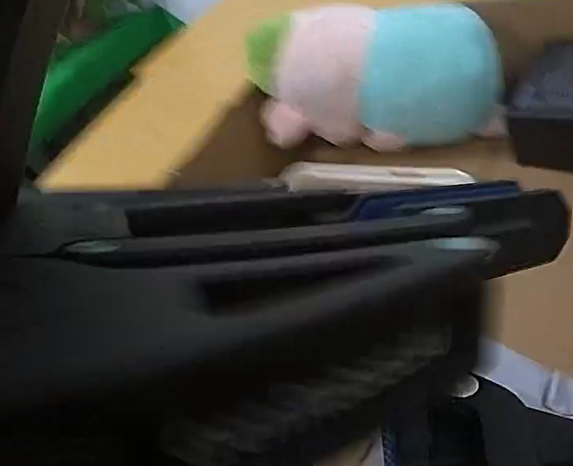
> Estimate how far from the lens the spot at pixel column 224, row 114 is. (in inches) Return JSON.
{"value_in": 14.2}
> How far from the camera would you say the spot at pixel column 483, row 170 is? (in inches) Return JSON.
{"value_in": 12.5}
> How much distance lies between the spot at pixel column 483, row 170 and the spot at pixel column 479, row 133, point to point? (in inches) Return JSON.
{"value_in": 1.2}
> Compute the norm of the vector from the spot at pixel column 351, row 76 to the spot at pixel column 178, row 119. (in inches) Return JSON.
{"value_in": 12.7}
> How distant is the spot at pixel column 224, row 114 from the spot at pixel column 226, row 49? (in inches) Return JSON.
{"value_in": 14.8}
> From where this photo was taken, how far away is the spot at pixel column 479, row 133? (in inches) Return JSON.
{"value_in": 12.9}
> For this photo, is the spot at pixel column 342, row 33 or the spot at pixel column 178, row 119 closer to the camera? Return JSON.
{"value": "spot at pixel column 342, row 33"}
